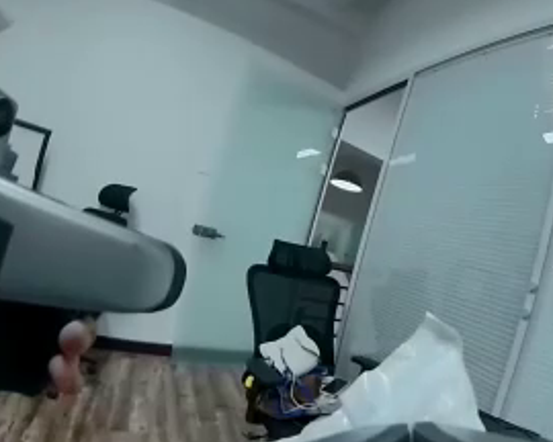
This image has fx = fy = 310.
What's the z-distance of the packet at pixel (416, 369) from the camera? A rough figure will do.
0.1 meters
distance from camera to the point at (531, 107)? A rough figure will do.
0.9 meters
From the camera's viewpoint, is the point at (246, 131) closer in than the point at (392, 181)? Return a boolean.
false
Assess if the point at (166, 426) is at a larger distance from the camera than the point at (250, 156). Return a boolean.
false
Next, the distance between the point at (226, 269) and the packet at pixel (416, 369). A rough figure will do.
2.4 meters
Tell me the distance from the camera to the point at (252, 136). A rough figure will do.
2.5 meters
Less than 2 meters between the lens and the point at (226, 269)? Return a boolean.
false
